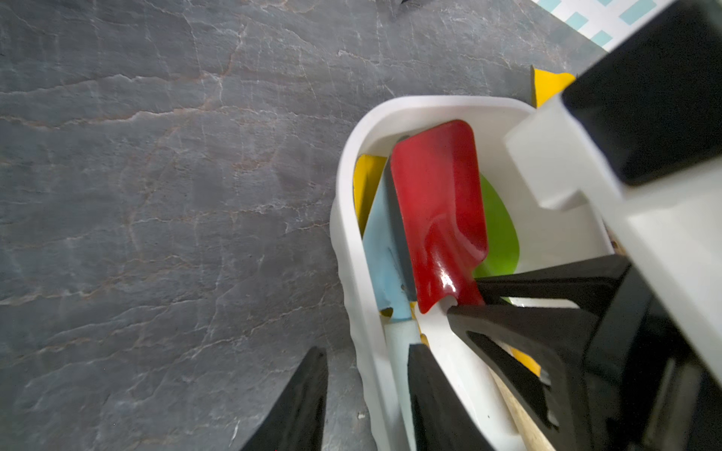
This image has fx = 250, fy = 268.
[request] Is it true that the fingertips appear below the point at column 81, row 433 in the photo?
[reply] no
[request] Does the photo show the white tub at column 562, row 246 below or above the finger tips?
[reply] above
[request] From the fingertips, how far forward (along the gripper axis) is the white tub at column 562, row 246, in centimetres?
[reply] 8.8
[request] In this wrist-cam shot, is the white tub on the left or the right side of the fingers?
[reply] right
